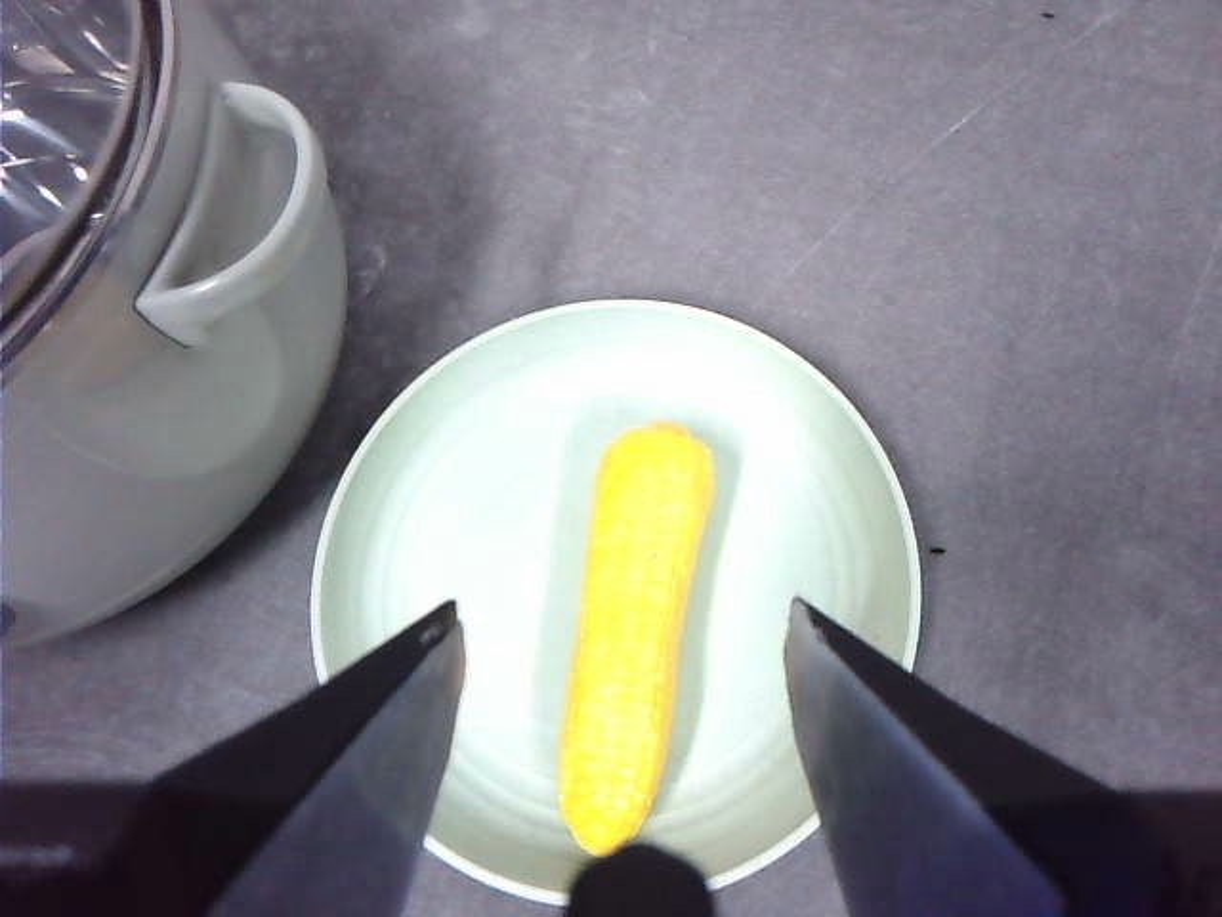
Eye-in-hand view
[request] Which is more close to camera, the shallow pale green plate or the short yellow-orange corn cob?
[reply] the short yellow-orange corn cob
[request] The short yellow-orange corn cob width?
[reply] Looks like 1.3 inches.
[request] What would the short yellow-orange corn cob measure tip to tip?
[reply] It's 5.3 inches long.
